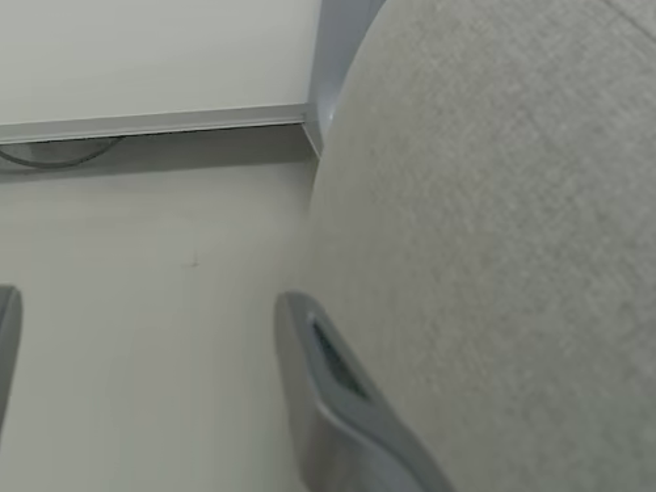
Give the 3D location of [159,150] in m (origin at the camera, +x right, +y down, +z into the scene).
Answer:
(-0.177, -0.103, 0.669)

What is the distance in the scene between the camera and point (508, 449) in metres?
0.170

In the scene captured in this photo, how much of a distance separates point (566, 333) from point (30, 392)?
390mm

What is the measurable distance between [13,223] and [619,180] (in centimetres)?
52.9

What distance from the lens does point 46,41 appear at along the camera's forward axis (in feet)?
1.622

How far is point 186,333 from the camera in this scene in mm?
498

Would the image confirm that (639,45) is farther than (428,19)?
No

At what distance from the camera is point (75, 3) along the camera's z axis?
0.482m

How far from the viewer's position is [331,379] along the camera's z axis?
9.1 centimetres

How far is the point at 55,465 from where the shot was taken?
1.303 ft

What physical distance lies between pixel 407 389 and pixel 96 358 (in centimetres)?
31.4

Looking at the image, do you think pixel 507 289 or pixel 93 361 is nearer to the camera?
pixel 507 289

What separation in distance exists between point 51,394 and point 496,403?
1.177 ft

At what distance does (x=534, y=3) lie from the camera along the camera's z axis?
20.9cm

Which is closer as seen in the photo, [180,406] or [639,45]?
[639,45]

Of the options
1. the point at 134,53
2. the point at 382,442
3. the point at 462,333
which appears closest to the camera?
the point at 382,442

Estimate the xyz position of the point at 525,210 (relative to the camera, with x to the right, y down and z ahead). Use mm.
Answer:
(48, -9, 180)

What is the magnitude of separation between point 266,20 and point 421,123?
0.353 metres

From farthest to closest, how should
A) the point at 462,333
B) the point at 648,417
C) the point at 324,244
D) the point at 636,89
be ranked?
the point at 324,244, the point at 462,333, the point at 636,89, the point at 648,417

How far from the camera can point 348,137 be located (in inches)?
11.86

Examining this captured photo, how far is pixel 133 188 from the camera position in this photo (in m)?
0.617

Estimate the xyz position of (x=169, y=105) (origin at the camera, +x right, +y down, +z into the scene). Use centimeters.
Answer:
(-14.1, -12.8, 57.2)

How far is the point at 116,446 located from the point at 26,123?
0.306m
